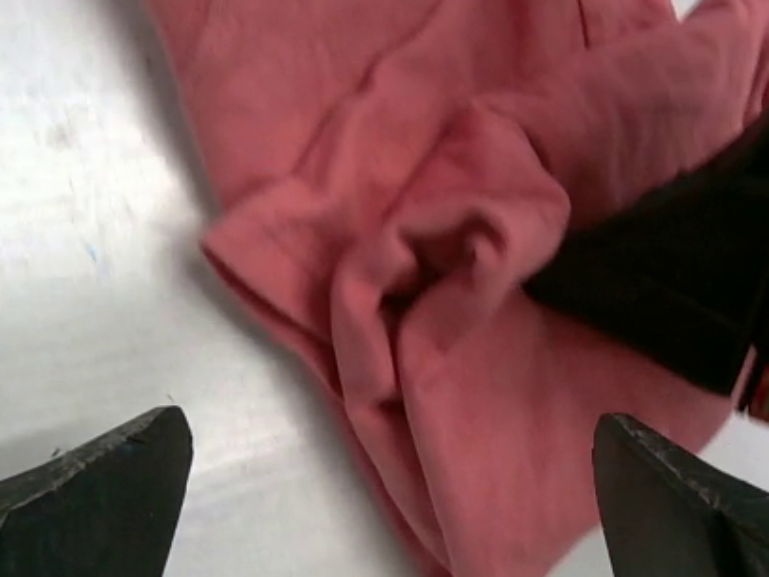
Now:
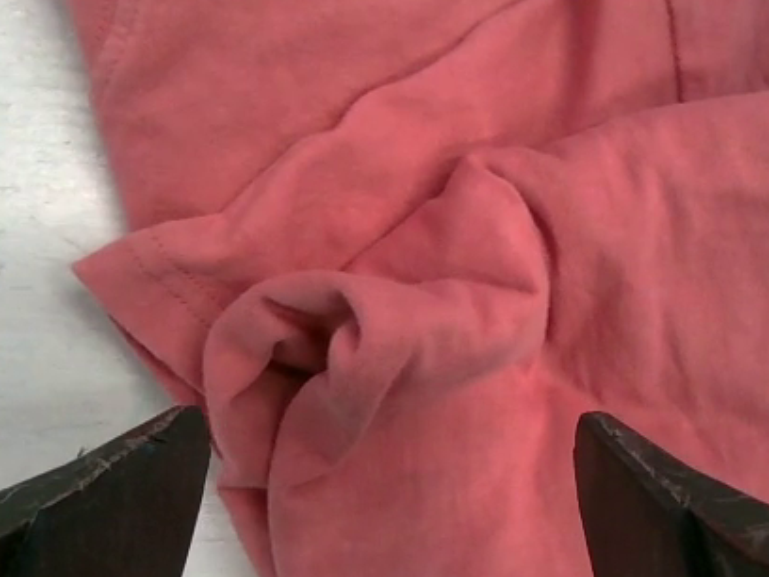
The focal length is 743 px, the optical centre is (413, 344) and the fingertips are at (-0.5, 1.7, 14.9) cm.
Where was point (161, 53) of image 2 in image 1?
[244, 39]
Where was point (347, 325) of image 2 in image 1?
[475, 235]
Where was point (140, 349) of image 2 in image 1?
[259, 305]
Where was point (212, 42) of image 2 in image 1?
[277, 27]
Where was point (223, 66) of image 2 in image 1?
[284, 48]
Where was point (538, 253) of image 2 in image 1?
[545, 173]
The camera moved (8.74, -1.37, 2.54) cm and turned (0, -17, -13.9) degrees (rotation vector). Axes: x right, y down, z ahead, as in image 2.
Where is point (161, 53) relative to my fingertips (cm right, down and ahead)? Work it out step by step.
In image 1: (244, 39)
Lens distortion: small
Without the rotation = (244, 39) rotated by (0, 17, 13.9) degrees = (543, 37)
Shift in x = 543 - 161 = 382 px
Pixels from centre = 543 - 413 = 130 px
Depth = (focal length * move right - pixels from centre * move ahead) / shift = (743 * 8.74 - 130 * 2.54) / 382 = (6493.82 - 330.2) / 382 = 6163.62 / 382 = 16.1 cm
Right of the camera = (x - centre x) * depth / focal length = (161 - 413) * 16.1 / 743 = -5.5 cm
Down from the camera = (y - centre y) * depth / focal length = (53 - 344) * 16.1 / 743 = -6.3 cm
From the fingertips = (right, down, depth) - fingertips = (-5.5, -6.3, 16.1) - (-0.5, 1.7, 14.9) = (-5.0, -8.0, 1.2) cm
Between the fingers? no
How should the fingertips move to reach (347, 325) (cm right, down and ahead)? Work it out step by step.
In image 1: (475, 235)
Lens distortion: small
Without the rotation = (475, 235) rotated by (0, 17, 13.9) degrees = (735, 274)
Shift in x = 735 - 347 = 388 px
Pixels from centre = 735 - 413 = 322 px
Depth = (focal length * move right - pixels from centre * move ahead) / shift = (743 * 8.74 - 322 * 2.54) / 388 = (6493.82 - 817.88) / 388 = 5675.94 / 388 = 14.6 cm
Right of the camera = (x - centre x) * depth / focal length = (347 - 413) * 14.6 / 743 = -1.3 cm
Down from the camera = (y - centre y) * depth / focal length = (325 - 344) * 14.6 / 743 = -0.4 cm
From the fingertips = (right, down, depth) - fingertips = (-1.3, -0.4, 14.6) - (-0.5, 1.7, 14.9) = (-0.8, -2.1, -0.3) cm
Between the fingers? maybe
